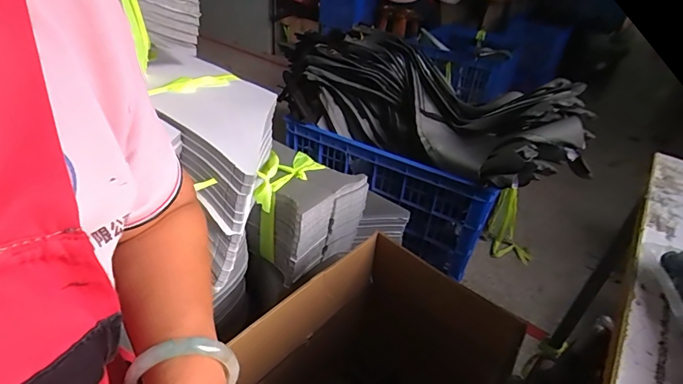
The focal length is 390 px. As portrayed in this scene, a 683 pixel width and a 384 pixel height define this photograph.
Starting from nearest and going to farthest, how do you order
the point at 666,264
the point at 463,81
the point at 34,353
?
the point at 34,353 → the point at 666,264 → the point at 463,81

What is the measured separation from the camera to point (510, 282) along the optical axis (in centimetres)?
148.7

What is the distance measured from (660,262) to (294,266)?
66.0 cm

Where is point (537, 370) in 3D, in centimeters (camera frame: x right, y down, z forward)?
(49.9, 45.5, 99.2)

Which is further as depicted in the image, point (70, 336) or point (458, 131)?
point (458, 131)

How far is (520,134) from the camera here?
1223mm

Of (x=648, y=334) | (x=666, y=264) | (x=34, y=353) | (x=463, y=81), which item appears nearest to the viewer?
(x=34, y=353)

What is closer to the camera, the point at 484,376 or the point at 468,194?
the point at 484,376

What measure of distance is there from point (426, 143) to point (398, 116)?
210mm

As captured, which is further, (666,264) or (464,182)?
(464,182)

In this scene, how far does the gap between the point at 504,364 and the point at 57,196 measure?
841mm

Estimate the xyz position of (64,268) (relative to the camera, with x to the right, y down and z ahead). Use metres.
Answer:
(-0.111, 0.030, 0.155)

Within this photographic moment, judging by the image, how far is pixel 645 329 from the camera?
0.390m

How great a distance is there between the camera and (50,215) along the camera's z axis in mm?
147

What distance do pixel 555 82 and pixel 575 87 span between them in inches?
8.38

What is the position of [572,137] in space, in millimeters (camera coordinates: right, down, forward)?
(696, -165, 1173)

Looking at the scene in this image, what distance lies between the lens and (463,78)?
2.308 meters

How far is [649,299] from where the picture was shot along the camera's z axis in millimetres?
427

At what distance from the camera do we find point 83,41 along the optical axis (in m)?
0.184

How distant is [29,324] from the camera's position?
0.485 ft

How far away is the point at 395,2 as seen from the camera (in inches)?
102.04

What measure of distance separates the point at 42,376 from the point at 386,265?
0.776 metres

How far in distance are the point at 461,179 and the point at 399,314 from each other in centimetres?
50.3
